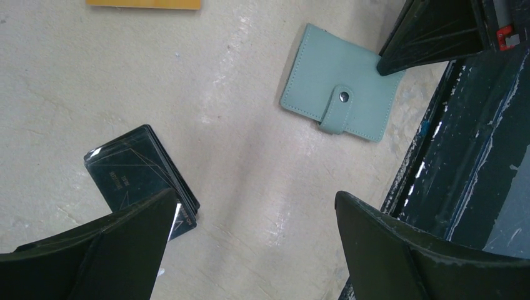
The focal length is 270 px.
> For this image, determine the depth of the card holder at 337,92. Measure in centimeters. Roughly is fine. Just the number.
25
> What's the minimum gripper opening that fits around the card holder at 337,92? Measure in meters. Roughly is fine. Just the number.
0.11
